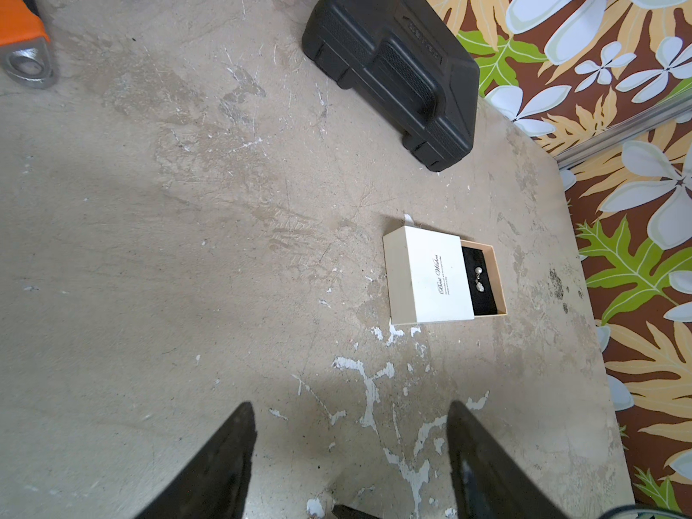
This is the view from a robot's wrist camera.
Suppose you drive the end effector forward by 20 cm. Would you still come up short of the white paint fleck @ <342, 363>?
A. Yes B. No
B.
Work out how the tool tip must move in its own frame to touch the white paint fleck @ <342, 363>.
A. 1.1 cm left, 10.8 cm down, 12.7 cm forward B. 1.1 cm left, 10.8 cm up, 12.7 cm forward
A.
